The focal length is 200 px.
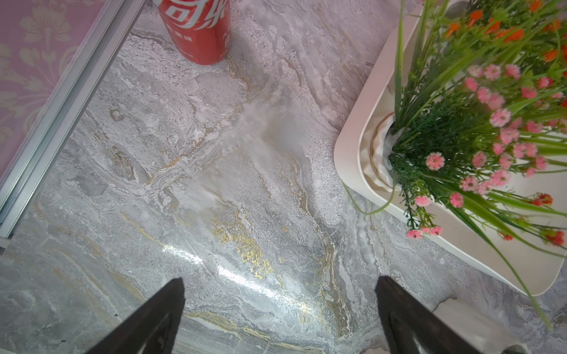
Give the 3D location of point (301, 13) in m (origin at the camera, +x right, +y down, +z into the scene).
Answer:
(0.027, -0.199, 0.262)

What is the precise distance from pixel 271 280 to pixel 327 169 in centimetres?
16.1

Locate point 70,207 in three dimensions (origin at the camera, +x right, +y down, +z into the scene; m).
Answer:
(-0.230, 0.034, 0.216)

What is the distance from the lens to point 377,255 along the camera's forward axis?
305 mm

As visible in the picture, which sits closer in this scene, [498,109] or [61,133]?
[498,109]

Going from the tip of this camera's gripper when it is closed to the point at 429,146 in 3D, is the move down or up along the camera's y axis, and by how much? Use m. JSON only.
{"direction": "up", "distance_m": 0.072}

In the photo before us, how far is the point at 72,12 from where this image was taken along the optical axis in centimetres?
21.6

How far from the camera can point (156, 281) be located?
0.783 feet

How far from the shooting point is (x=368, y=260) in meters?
0.301

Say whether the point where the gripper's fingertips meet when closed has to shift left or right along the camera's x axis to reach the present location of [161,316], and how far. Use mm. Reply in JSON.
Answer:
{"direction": "left", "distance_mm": 47}

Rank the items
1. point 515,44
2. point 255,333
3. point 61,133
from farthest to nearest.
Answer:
point 255,333 > point 61,133 > point 515,44

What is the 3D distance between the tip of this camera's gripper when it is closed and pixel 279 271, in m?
0.191

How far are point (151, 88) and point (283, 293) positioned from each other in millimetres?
293

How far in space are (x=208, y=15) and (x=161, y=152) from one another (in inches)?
5.78

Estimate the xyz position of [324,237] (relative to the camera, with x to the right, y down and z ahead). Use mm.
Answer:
(61, 84, 284)

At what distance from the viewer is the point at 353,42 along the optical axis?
28.0cm

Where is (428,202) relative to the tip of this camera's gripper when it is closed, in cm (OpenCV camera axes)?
(10.6, -3.1, 4.8)

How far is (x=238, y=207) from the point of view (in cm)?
25.6

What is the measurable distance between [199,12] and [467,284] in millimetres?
526

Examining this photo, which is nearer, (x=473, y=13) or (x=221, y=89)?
(x=473, y=13)

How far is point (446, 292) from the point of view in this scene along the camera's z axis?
33.8 cm

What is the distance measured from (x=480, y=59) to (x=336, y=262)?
0.255 m

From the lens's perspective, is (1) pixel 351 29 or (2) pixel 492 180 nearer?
(2) pixel 492 180

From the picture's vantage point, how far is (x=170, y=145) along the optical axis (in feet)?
0.772

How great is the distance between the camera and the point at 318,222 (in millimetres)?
281

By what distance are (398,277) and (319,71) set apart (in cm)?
31.7

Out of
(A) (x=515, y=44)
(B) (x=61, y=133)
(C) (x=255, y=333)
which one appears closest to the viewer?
(A) (x=515, y=44)
